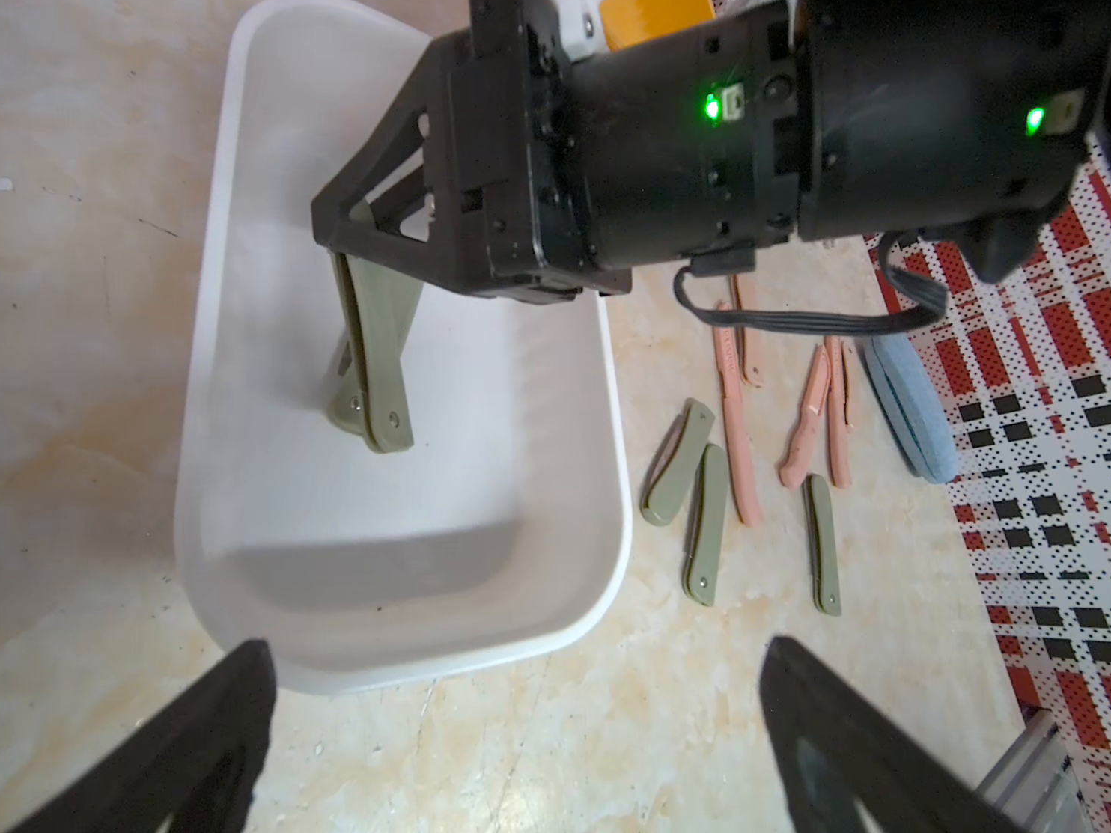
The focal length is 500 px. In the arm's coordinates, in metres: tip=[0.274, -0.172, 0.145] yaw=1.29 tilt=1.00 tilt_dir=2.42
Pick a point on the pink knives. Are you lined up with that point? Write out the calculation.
Pink knives: pixel (738, 432)
Going straight down, the gripper lands at: (329, 635)
Gap right in the image ≈ 0.278 m
Gap up in the image ≈ 0.120 m
Image right, in the arm's axes = (cos(yaw), sin(yaw)) = (cos(1.29), sin(1.29)) = (0.277, 0.961)
Image up, in the arm's axes = (-sin(yaw), cos(yaw)) = (-0.961, 0.277)
Move = gap right × image right + gap up × image up = 0.278 × (0.277, 0.961) + 0.120 × (-0.961, 0.277) = (-0.038, 0.300) m
Goal = tip + move = (0.274, -0.172) + (-0.038, 0.300) = (0.236, 0.128) m
Distance to move = √((-0.038)² + 0.300²) = 0.302 m
Lined up (within 0.02 m)? 0.302 ≥ 0.02, so no
